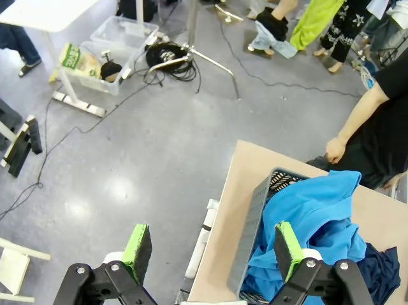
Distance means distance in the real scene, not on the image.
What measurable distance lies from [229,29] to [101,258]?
89.39 inches

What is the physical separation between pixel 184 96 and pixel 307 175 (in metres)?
1.262

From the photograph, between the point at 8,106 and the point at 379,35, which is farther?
the point at 379,35

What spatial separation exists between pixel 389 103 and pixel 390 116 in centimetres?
4.7

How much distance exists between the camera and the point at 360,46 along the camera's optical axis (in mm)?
2526

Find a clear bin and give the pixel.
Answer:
(105, 54)

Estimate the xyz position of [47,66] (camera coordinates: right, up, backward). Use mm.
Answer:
(-1428, 785, -1667)

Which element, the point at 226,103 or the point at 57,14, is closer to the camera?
the point at 57,14

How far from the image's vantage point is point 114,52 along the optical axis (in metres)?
1.647

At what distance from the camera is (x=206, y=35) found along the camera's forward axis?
6.631 feet

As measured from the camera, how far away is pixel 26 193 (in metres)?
1.253

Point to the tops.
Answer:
[312,223]

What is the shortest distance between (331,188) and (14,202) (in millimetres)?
1813

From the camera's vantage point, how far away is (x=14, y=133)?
1300 mm

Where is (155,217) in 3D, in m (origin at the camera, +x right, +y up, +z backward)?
(-0.300, -0.397, -1.345)

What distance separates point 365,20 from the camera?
1.527 metres

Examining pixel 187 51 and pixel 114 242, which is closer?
pixel 114 242

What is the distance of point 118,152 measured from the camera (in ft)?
4.821

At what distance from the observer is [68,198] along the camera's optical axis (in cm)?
130.0
